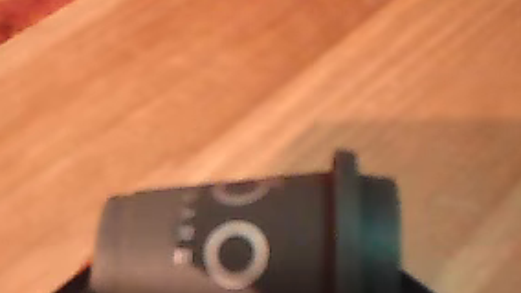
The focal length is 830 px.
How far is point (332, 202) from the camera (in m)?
0.10
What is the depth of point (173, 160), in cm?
15.7
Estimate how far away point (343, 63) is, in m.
0.18
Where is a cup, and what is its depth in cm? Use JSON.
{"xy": [272, 271], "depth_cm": 10.3}
